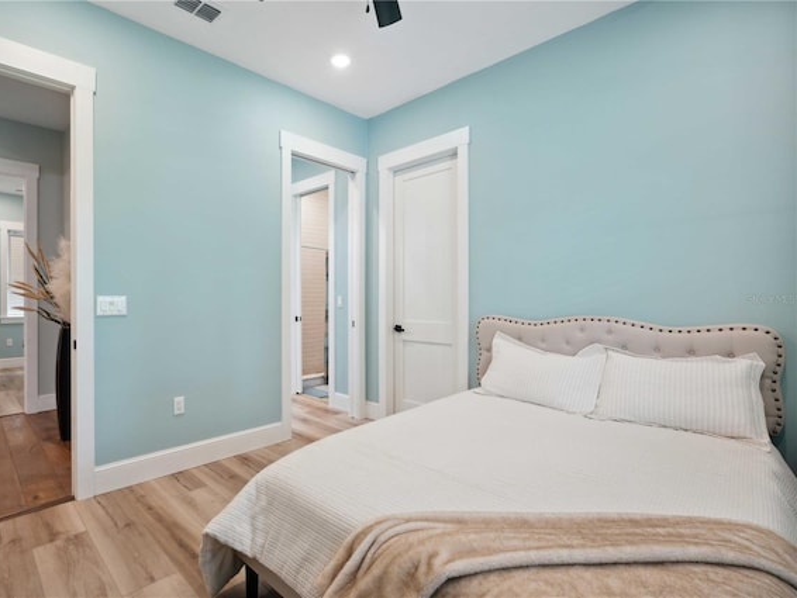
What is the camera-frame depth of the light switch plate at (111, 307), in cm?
245.0
